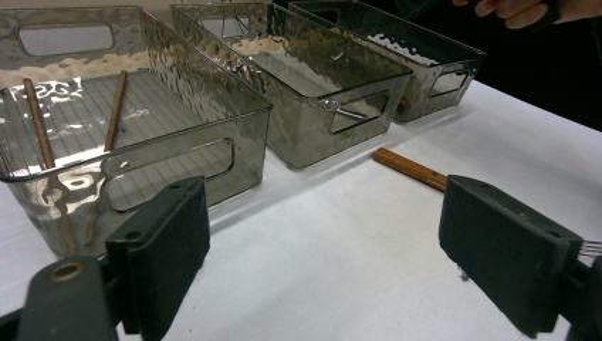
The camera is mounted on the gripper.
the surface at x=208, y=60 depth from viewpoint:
27.0 cm
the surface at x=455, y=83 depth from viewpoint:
40.9 cm
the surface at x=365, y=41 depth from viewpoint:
38.0 cm
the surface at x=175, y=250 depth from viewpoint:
7.7 cm
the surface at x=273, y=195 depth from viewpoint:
26.2 cm
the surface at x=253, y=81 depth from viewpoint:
28.3 cm
